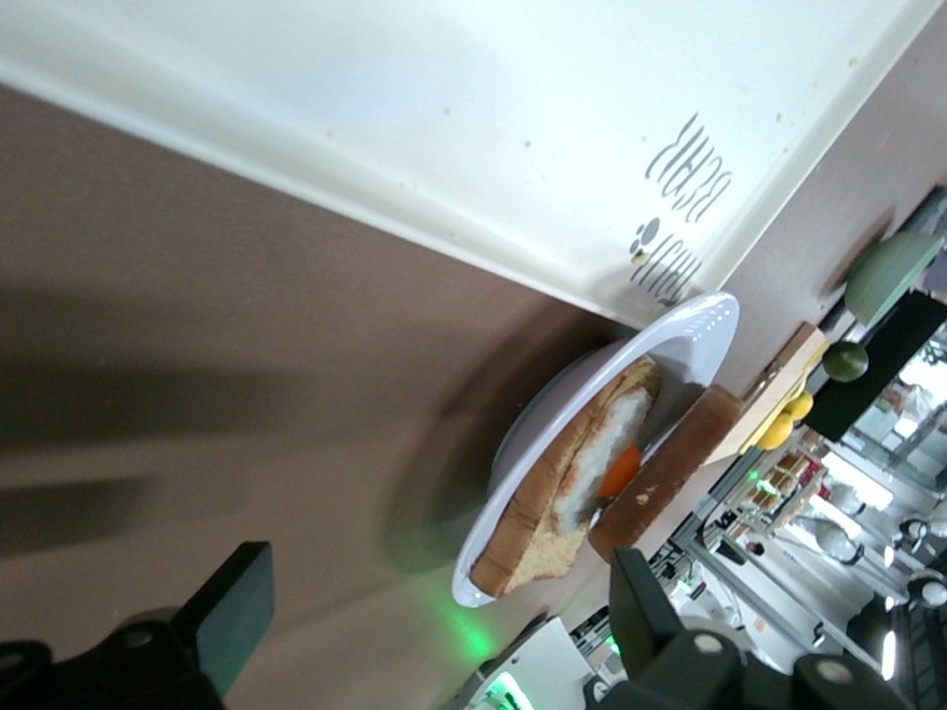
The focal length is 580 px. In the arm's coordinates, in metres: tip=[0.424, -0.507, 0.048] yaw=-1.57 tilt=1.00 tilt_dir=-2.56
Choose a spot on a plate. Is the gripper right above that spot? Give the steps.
Plate: at (705, 336)
Spot straight below the gripper: (331, 446)
Gap right in the picture ≈ 0.202 m
Gap up in the picture ≈ -0.066 m (as if seen from straight overhead; perspective puts the point's pixel above the landing spot)
Picture right, in the arm's axes = (cos(yaw), sin(yaw)) = (cos(-1.57), sin(-1.57)) = (0.001, -1.000)
Picture up, in the arm's axes = (-sin(yaw), cos(yaw)) = (1.000, 0.001)
Move = gap right * picture right + gap up * picture up = 0.202 * (0.001, -1.000) + (-0.066) * (1.000, 0.001) = (-0.066, -0.202) m
Goal = tip + move = (0.424, -0.507) + (-0.066, -0.202) = (0.358, -0.709) m
Length of the move = sqrt((-0.066)^2 + (-0.202)^2) = 0.213 m
Lined up (within 0.02 m)? 0.213 >= 0.02, so no
